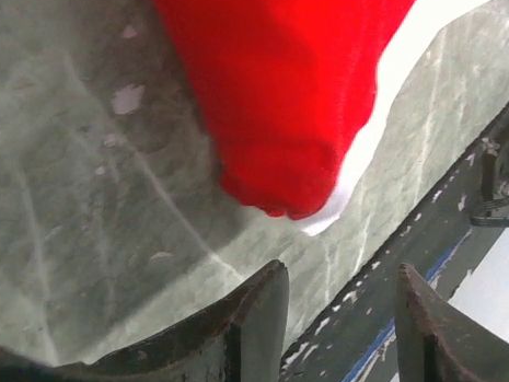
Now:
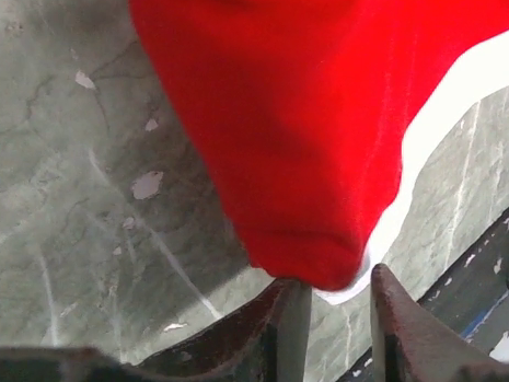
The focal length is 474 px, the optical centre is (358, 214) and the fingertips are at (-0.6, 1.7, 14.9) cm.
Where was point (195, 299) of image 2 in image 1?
[181, 226]
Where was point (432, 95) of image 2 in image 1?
[407, 15]
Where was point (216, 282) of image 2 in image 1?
[200, 209]
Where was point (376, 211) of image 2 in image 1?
[351, 131]
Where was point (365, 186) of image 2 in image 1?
[344, 104]
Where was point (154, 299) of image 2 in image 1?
[140, 224]
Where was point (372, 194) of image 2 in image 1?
[349, 113]
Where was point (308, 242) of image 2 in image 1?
[288, 160]
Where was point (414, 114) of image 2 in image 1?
[391, 33]
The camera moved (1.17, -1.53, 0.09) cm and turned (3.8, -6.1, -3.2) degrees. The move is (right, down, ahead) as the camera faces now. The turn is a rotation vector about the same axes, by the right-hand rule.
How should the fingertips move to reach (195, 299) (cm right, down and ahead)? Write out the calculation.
Match in image 1: (181, 226)
Lens distortion: small
With the camera's turn undone = (181, 226) rotated by (-3.8, 6.1, 3.2) degrees = (235, 248)
Parallax in y = 248 - 299 = -51 px
Pixels from centre = 248 - 214 = 34 px
Depth = (focal length * move down - pixels from centre * move ahead) / parallax = (474 * (-1.53) - 34 * 0.09) / (-51) = (-725.22 - 3.06) / (-51) = -728.28 / (-51) = 14.3 cm
Right of the camera = (x - centre x) * depth / focal length = (195 - 358) * 14.3 / 474 = -4.9 cm
Down from the camera = (y - centre y) * depth / focal length = (299 - 214) * 14.3 / 474 = 2.6 cm
Offset = (right, down, depth) - fingertips = (-4.9, 2.6, 14.3) - (-0.6, 1.7, 14.9) = (-4.3, 0.9, -0.6) cm
Between the fingers? maybe
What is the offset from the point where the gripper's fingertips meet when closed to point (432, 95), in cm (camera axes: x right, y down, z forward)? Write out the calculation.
Match in image 1: (407, 15)
Lens distortion: small
With the camera's turn undone = (407, 15) rotated by (-3.8, 6.1, 3.2) degrees = (467, 52)
Parallax in y = 52 - 95 = -43 px
Pixels from centre = 52 - 214 = -162 px
Depth = (focal length * move down - pixels from centre * move ahead) / parallax = (474 * (-1.53) - (-162) * 0.09) / (-43) = (-725.22 - (-14.58)) / (-43) = -710.64 / (-43) = 16.5 cm
Right of the camera = (x - centre x) * depth / focal length = (432 - 358) * 16.5 / 474 = 2.6 cm
Down from the camera = (y - centre y) * depth / focal length = (95 - 214) * 16.5 / 474 = -4.1 cm
Offset = (right, down, depth) - fingertips = (2.6, -4.1, 16.5) - (-0.6, 1.7, 14.9) = (3.2, -5.8, 1.6) cm
Between the fingers? no
